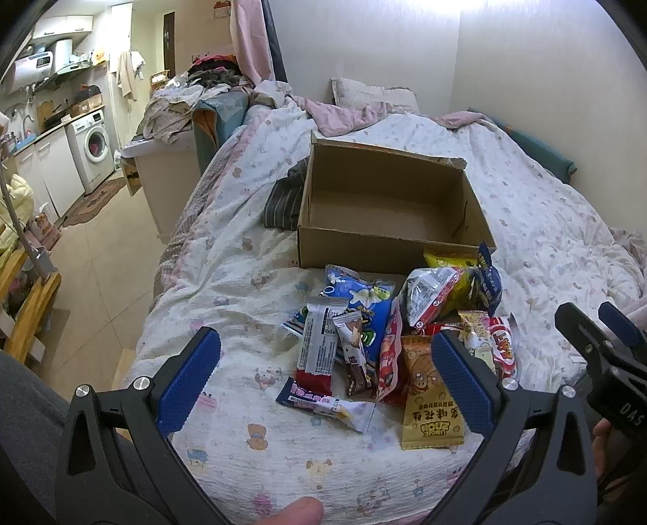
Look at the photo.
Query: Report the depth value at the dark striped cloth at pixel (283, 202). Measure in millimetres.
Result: Looks like 432 millimetres.
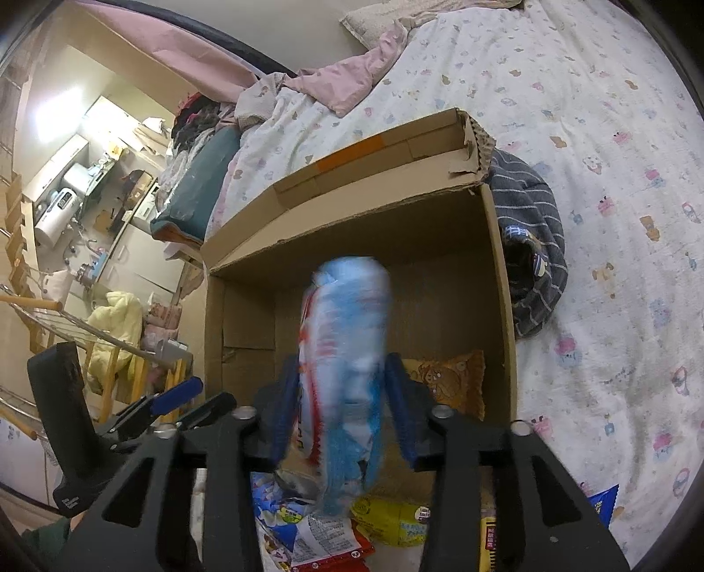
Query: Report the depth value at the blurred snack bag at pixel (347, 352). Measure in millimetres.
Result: Looks like 95 millimetres.
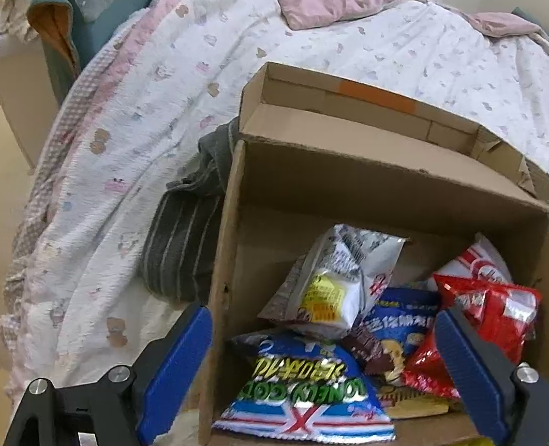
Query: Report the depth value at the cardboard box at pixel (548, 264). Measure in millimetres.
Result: Looks like 207 millimetres.
